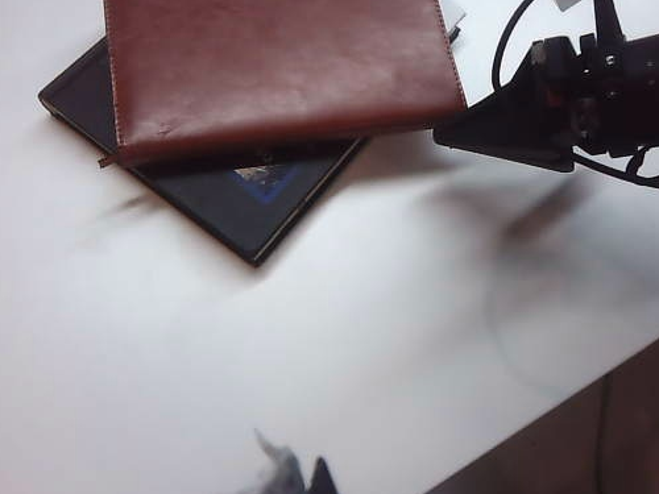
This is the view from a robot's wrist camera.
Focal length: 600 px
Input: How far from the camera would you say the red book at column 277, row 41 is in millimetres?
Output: 392
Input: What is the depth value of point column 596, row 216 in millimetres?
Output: 417
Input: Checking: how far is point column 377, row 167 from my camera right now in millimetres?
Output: 417
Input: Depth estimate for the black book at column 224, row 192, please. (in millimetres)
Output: 377
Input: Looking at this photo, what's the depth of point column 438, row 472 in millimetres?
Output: 355
